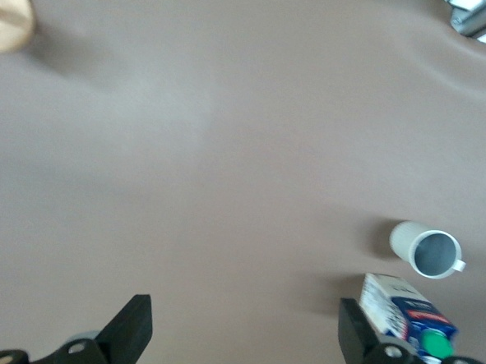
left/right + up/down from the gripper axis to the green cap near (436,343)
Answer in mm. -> right 241 millimeters / down 162 millimeters
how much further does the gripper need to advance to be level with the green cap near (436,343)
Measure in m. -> 0.251 meters
